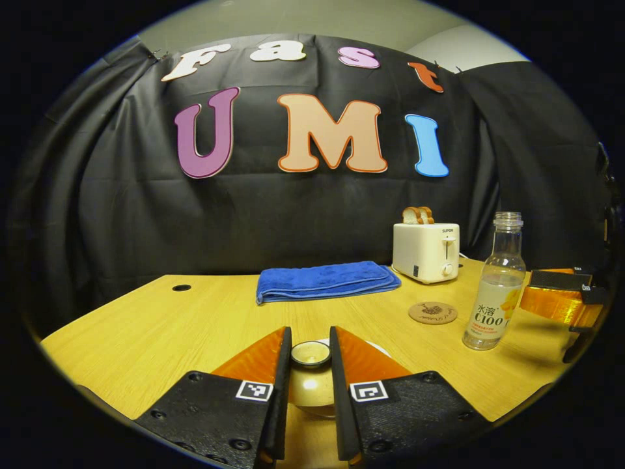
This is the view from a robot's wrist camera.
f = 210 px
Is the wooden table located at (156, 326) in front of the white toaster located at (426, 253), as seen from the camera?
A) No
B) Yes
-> B
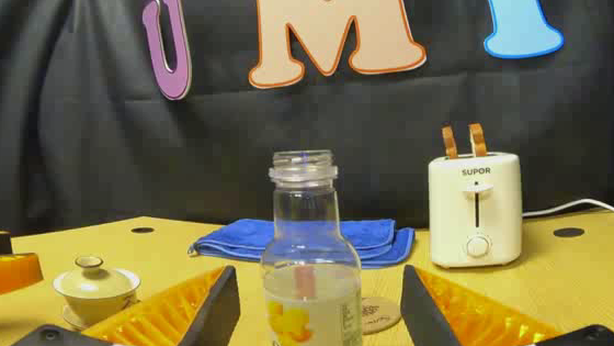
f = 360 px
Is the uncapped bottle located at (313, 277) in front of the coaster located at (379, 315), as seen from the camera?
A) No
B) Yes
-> B
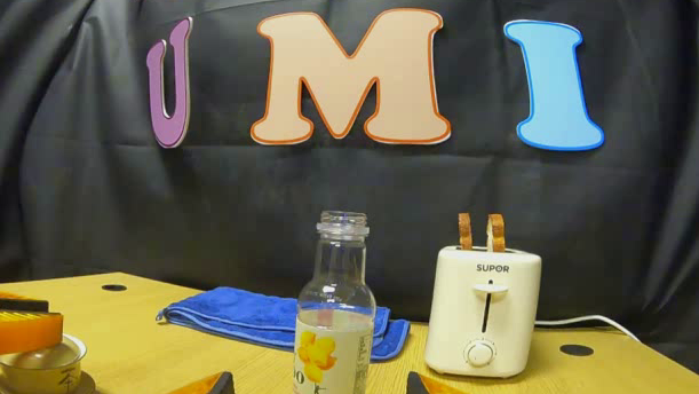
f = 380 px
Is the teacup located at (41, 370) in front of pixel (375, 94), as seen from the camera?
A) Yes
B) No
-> A
